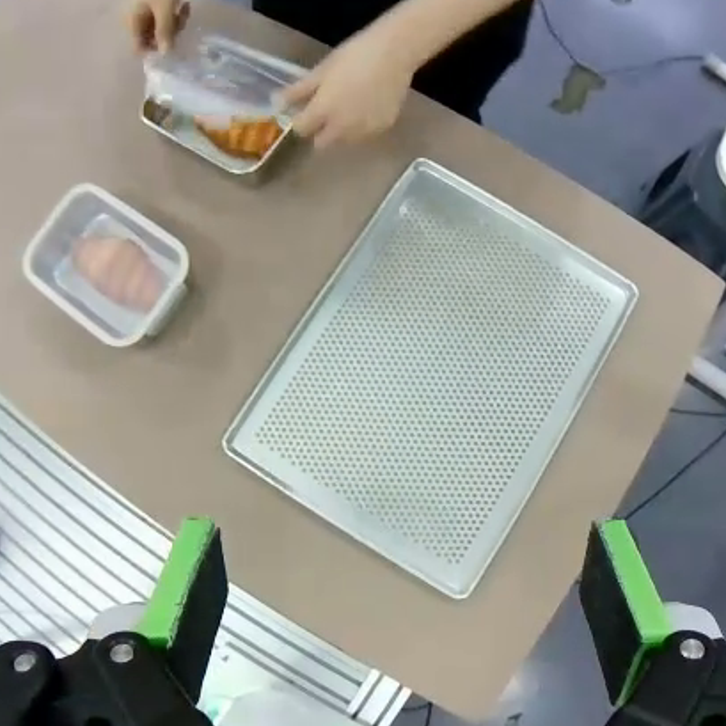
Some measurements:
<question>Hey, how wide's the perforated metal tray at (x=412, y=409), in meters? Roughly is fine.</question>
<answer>0.31 meters</answer>
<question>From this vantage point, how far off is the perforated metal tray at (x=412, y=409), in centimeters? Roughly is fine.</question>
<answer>69 centimeters</answer>
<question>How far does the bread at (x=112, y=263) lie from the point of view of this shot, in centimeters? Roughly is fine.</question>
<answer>66 centimeters</answer>
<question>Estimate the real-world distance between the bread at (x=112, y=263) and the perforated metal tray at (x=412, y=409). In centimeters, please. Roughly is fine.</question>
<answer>37 centimeters</answer>
